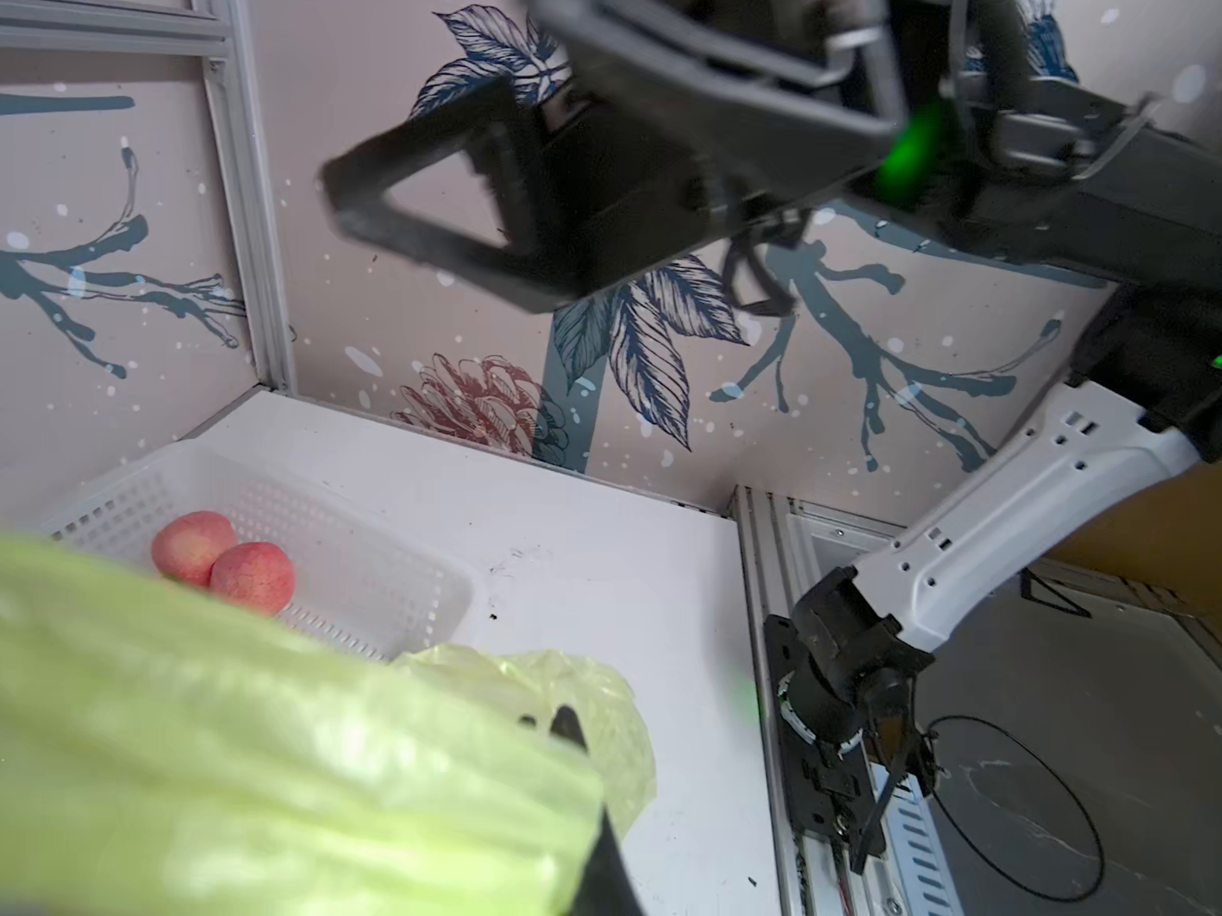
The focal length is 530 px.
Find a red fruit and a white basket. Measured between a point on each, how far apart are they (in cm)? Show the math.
Red fruit: at (199, 536), depth ≈ 47.2 cm
White basket: at (386, 598), depth ≈ 47.7 cm
Gap in the image plane ≈ 17.5 cm
Depth gap = 47.7 - 47.2 = 0.5 cm
Total distance = √(gap in the image plane² + depth gap²) = √(17.5² + 0.5²) = 17.5 cm
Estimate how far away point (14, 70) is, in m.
0.463
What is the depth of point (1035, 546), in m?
0.344
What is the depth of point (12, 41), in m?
0.407
